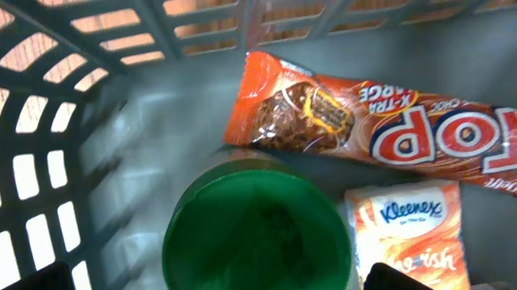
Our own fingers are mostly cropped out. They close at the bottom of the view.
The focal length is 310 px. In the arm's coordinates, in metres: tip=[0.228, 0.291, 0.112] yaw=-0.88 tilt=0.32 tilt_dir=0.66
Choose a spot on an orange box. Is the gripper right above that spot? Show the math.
Orange box: pixel (404, 216)
Going straight down, the gripper lands at: (212, 268)
Offset right in the image ≈ 0.097 m
Offset up in the image ≈ 0.003 m
Image right, in the arm's axes = (cos(yaw), sin(yaw)) = (cos(-0.88), sin(-0.88)) = (0.637, -0.771)
Image up, in the arm's axes = (-sin(yaw), cos(yaw)) = (0.771, 0.637)
Move = offset right × image right + offset up × image up = 0.097 × (0.637, -0.771) + 0.003 × (0.771, 0.637) = (0.064, -0.073) m
Goal = tip + move = (0.228, 0.291) + (0.064, -0.073) = (0.292, 0.218) m
Distance to move = √(0.064² + (-0.073)²) = 0.097 m
Lined up (within 0.02 m)? 0.097 ≥ 0.02, so no
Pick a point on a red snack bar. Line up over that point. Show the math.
Red snack bar: pixel (378, 123)
Going straight down, the gripper lands at: (212, 268)
Offset right in the image ≈ 0.087 m
Offset up in the image ≈ 0.050 m
Image right, in the arm's axes = (cos(yaw), sin(yaw)) = (cos(-0.88), sin(-0.88)) = (0.637, -0.771)
Image up, in the arm's axes = (-sin(yaw), cos(yaw)) = (0.771, 0.637)
Move = offset right × image right + offset up × image up = 0.087 × (0.637, -0.771) + 0.050 × (0.771, 0.637) = (0.094, -0.035) m
Goal = tip + move = (0.228, 0.291) + (0.094, -0.035) = (0.322, 0.256) m
Distance to move = √(0.094² + (-0.035)²) = 0.100 m
Already lined up (within 0.02 m)? 0.100 ≥ 0.02, so no
